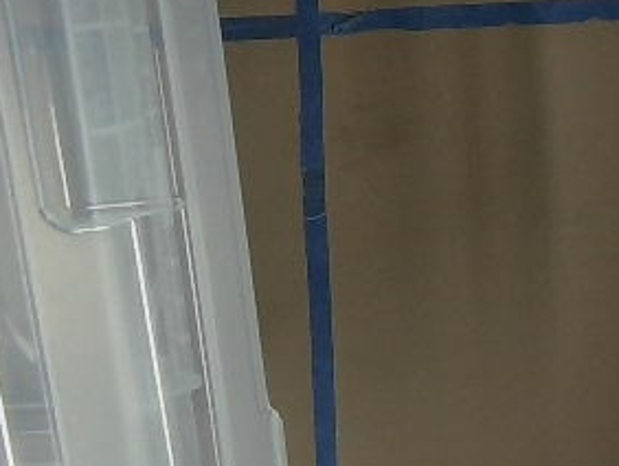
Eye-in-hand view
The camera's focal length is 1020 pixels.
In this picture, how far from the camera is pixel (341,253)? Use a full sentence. Pixel (341,253) has a depth from the camera of 45.4cm.
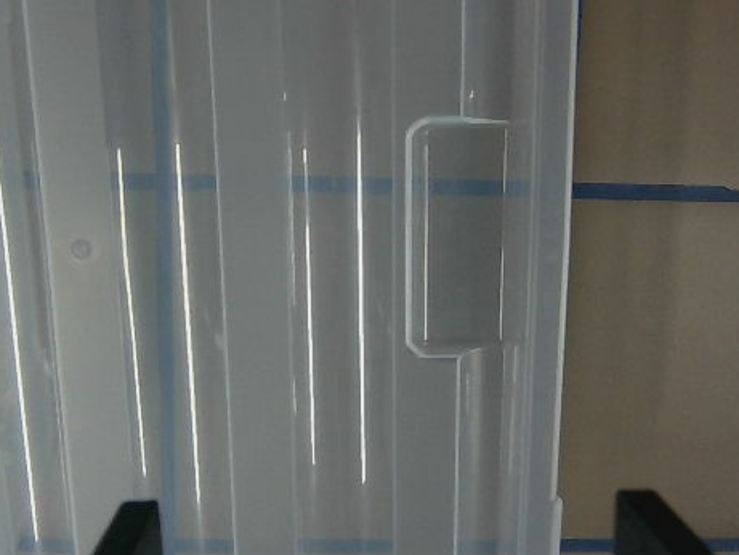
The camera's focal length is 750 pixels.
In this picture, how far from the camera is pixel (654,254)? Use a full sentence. Pixel (654,254) has a depth from the camera of 47.0cm.
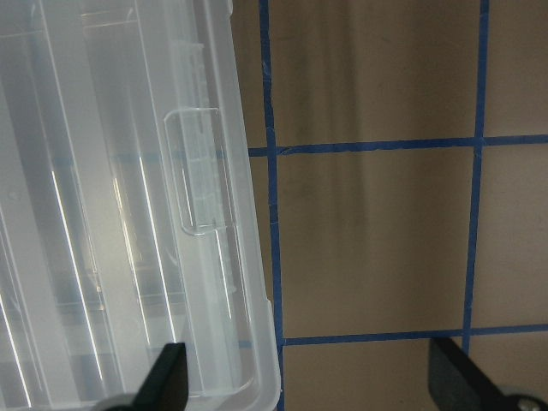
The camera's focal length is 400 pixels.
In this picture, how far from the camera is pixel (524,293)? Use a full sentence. Pixel (524,293) has a depth from the camera of 49.3cm.
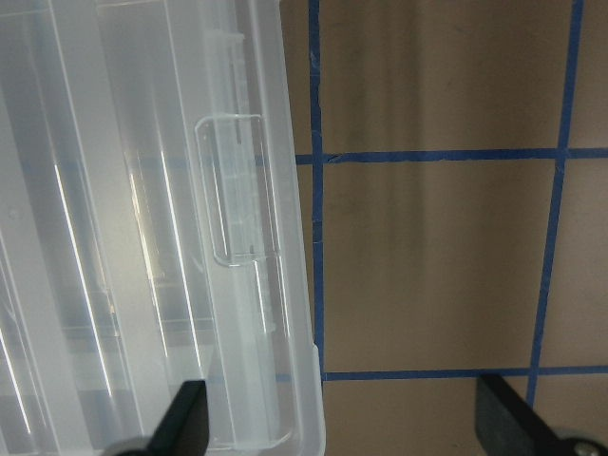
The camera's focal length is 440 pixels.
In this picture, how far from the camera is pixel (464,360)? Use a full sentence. Pixel (464,360) has a depth from the camera of 48.3cm.
